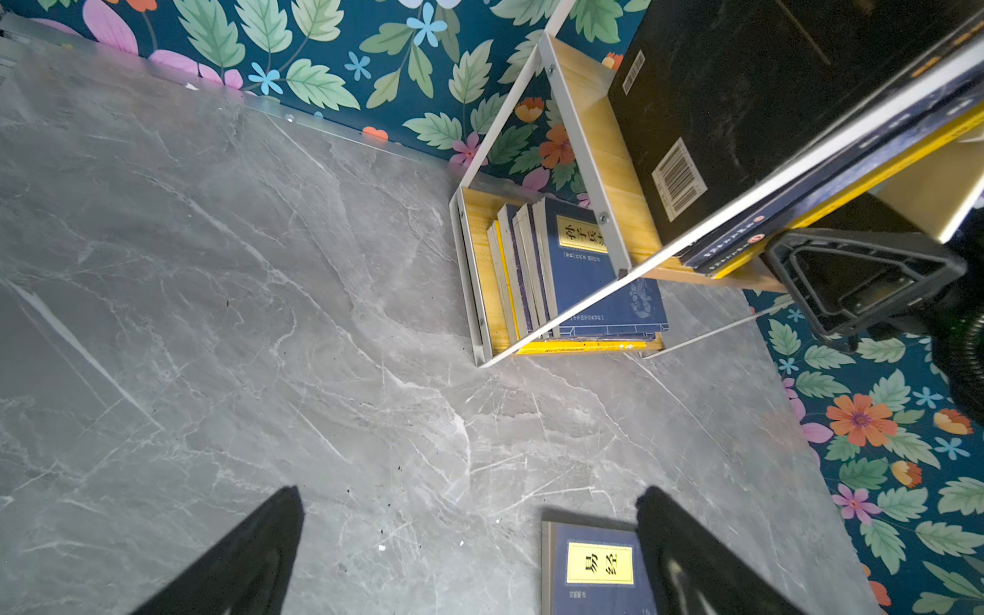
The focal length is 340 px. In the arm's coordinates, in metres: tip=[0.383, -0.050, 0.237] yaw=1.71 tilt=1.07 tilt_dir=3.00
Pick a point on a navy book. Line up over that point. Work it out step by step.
Navy book: at (627, 314)
Where the gripper would land: (338, 524)
Gap right in the picture: about 0.257 m
Gap up in the picture: about 0.186 m
Picture right, in the arm's axes = (cos(yaw), sin(yaw)) = (cos(1.71), sin(1.71)) = (-0.139, 0.990)
Picture up, in the arm's axes = (-sin(yaw), cos(yaw)) = (-0.990, -0.139)
Move = gap right * picture right + gap up * picture up = 0.257 * (-0.139, 0.990) + 0.186 * (-0.990, -0.139) = (-0.220, 0.229) m
New position = tip + move = (0.383, -0.050) + (-0.220, 0.229) = (0.163, 0.179) m
Distance to move = sqrt((-0.220)^2 + 0.229^2) = 0.318 m
Lined up already (within 0.02 m)? 0.318 >= 0.02, so no
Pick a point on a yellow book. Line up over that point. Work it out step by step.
Yellow book: at (743, 259)
Where the gripper would land: (338, 524)
Gap right in the picture: about 0.194 m
Gap up in the picture: about 0.137 m
Picture right, in the arm's axes = (cos(yaw), sin(yaw)) = (cos(1.71), sin(1.71)) = (-0.139, 0.990)
Picture up, in the arm's axes = (-sin(yaw), cos(yaw)) = (-0.990, -0.139)
Move = gap right * picture right + gap up * picture up = 0.194 * (-0.139, 0.990) + 0.137 * (-0.990, -0.139) = (-0.163, 0.173) m
New position = tip + move = (0.383, -0.050) + (-0.163, 0.173) = (0.220, 0.123) m
Distance to move = sqrt((-0.163)^2 + 0.173^2) = 0.238 m
Lined up already (within 0.02 m)? 0.238 >= 0.02, so no
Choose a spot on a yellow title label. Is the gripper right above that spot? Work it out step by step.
Yellow title label: at (599, 565)
Where the gripper would land: (338, 524)
Gap right in the picture: about 0.254 m
Gap up in the picture: about -0.034 m
Picture right, in the arm's axes = (cos(yaw), sin(yaw)) = (cos(1.71), sin(1.71)) = (-0.139, 0.990)
Picture up, in the arm's axes = (-sin(yaw), cos(yaw)) = (-0.990, -0.139)
Move = gap right * picture right + gap up * picture up = 0.254 * (-0.139, 0.990) + (-0.034) * (-0.990, -0.139) = (-0.002, 0.256) m
New position = tip + move = (0.383, -0.050) + (-0.002, 0.256) = (0.381, 0.206) m
Distance to move = sqrt((-0.002)^2 + 0.256^2) = 0.256 m
Lined up (within 0.02 m)? 0.256 >= 0.02, so no
